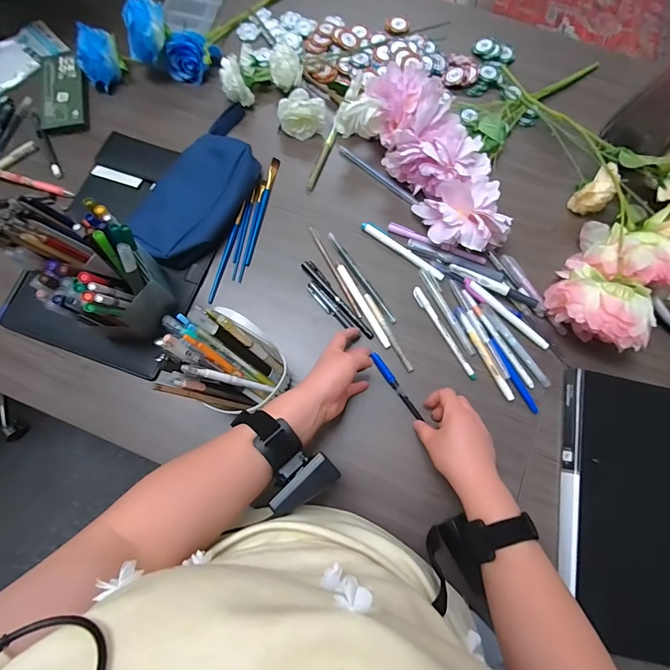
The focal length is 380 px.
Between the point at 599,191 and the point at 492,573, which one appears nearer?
the point at 492,573

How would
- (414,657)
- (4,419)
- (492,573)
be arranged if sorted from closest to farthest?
1. (414,657)
2. (492,573)
3. (4,419)

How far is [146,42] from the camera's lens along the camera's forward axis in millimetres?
572

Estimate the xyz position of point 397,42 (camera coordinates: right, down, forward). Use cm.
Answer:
(10.2, -48.1, 63.1)

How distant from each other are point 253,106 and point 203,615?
668 millimetres

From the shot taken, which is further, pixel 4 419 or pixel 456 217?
pixel 4 419

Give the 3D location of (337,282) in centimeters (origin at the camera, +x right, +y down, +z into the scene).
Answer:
(0.4, -7.4, 53.5)

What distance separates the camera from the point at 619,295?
17.43 inches

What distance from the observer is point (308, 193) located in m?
0.582

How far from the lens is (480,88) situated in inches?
24.57

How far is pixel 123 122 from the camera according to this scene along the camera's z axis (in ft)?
2.134

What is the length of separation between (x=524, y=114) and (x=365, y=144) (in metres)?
0.254

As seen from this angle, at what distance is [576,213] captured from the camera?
0.565 meters

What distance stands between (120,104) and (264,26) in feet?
0.915

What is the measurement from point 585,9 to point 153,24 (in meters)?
1.942

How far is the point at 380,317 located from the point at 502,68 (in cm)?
48.1

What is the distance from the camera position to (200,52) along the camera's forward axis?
1.977 ft

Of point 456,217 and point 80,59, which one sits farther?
point 80,59

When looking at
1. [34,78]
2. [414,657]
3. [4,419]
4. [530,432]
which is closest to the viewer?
[414,657]

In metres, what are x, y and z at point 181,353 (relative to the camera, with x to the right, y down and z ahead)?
(-0.160, 0.019, 0.397)

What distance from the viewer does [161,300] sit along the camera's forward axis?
1.604 ft

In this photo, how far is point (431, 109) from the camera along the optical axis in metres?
0.525

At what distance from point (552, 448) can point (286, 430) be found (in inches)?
13.87
